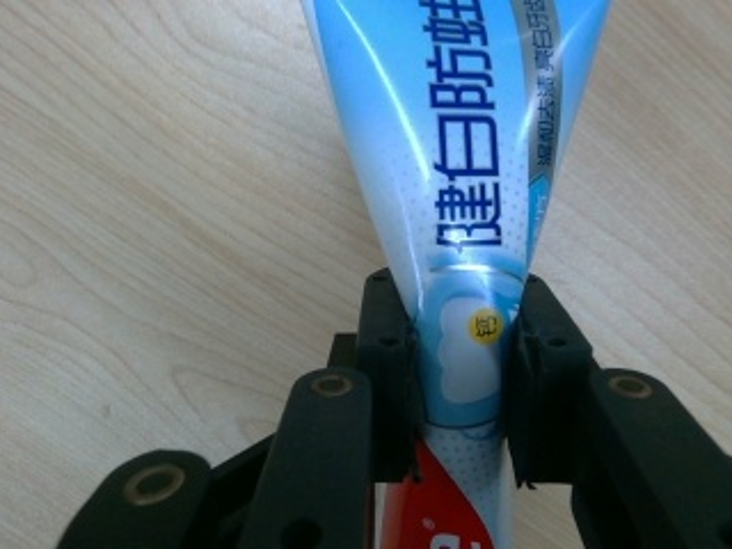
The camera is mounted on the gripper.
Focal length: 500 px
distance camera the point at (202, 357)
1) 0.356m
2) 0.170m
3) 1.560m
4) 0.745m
2)
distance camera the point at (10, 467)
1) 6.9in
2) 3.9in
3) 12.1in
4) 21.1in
1)
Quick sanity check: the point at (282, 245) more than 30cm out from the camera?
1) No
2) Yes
1)
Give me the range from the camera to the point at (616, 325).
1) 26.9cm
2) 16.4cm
2)
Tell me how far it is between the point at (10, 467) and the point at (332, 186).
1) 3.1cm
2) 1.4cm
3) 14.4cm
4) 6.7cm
3)
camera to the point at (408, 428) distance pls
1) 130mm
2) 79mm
2)
